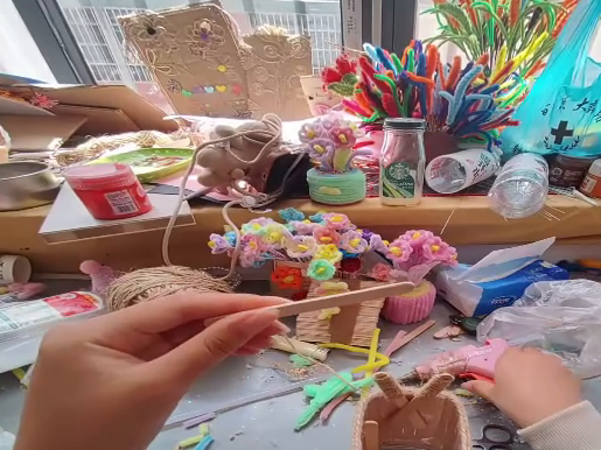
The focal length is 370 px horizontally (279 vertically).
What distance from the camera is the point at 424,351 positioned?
1.208 ft

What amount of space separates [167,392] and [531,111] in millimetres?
649

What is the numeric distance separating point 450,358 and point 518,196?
25.8 cm

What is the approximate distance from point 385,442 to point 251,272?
344 mm

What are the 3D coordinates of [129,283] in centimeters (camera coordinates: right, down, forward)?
(-15.0, 7.3, 37.1)

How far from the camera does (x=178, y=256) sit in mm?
511

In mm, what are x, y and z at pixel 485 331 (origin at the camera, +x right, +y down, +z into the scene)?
(187, 142, 331)

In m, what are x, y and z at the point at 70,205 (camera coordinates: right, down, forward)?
(-0.242, -0.021, 0.489)

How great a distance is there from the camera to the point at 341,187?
45.8cm

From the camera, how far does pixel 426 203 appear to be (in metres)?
0.473

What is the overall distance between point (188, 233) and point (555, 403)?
443 mm

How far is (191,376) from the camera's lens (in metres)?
0.139

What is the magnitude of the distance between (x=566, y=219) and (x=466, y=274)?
176mm

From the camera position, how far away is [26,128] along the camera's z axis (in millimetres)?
1036

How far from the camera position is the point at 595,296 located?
221 millimetres

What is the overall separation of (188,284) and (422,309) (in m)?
0.252

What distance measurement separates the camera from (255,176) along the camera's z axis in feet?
1.681

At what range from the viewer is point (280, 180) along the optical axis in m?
0.515
